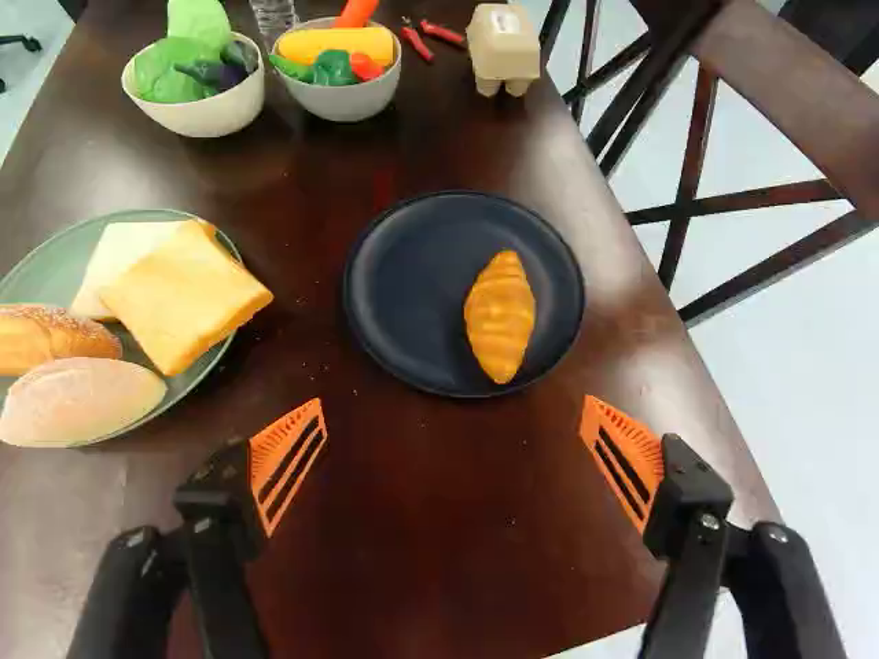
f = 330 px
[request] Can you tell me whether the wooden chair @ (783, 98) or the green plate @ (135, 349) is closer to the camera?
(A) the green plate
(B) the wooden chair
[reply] A
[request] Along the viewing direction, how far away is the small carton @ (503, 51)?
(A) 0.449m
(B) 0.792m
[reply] A
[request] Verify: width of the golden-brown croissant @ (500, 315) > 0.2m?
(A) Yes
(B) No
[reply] B
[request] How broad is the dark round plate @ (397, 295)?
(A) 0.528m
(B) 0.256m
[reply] B
